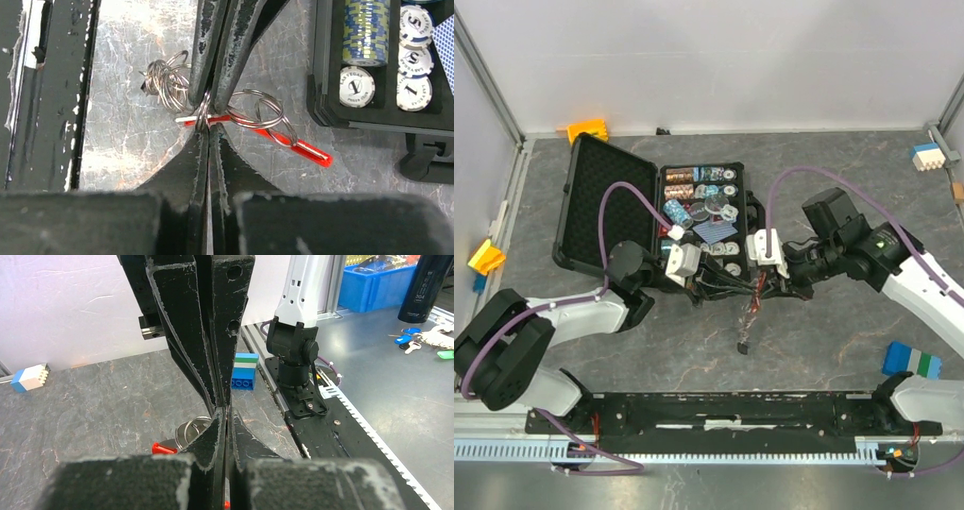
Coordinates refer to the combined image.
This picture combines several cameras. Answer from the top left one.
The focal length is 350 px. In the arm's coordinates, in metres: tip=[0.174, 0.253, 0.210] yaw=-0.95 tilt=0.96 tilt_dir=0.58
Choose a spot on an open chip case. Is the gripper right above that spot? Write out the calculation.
Open chip case: pixel (373, 125)
Going straight down, the gripper lands at: (199, 121)
Error right in the picture ≈ 0.149 m
Error up in the picture ≈ -0.002 m
Picture right, in the arm's axes = (cos(yaw), sin(yaw)) = (cos(-0.95), sin(-0.95)) = (0.582, -0.813)
Picture up, in the arm's axes = (-sin(yaw), cos(yaw)) = (0.813, 0.582)
Move = error right · picture right + error up · picture up = 0.149 · (0.582, -0.813) + (-0.002) · (0.813, 0.582) = (0.085, -0.122) m
Target = tip + move = (0.174, 0.253) + (0.085, -0.122) = (0.259, 0.131) m
Length of the move = √(0.085² + (-0.122)²) = 0.149 m
Lined up (within 0.02 m)? 0.149 ≥ 0.02, so no
